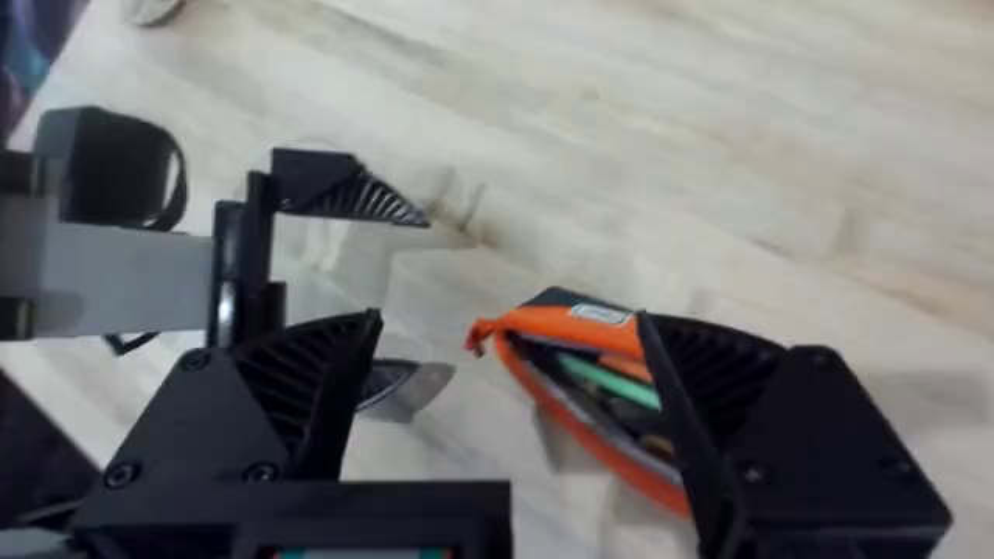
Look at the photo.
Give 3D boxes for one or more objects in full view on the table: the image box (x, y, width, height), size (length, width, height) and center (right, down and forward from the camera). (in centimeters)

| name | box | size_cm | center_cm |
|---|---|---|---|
| orange pencil case | [466, 287, 224, 230] | [16.6, 7.9, 7.6] | [6.9, 6.1, 37.0] |

